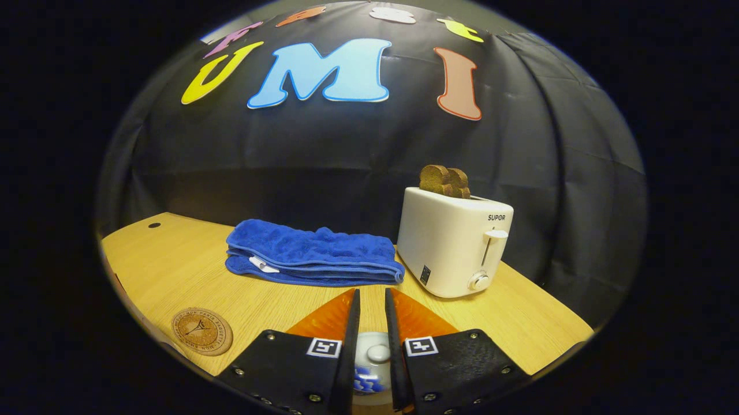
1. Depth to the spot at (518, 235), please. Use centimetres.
approx. 40.8 cm
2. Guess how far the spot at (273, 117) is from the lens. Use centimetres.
approx. 33.2 cm
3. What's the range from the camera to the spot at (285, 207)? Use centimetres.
approx. 39.4 cm
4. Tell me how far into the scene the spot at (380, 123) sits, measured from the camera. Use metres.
approx. 0.370 m
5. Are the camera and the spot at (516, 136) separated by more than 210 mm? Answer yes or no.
yes
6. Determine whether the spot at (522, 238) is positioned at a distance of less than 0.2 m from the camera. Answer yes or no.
no
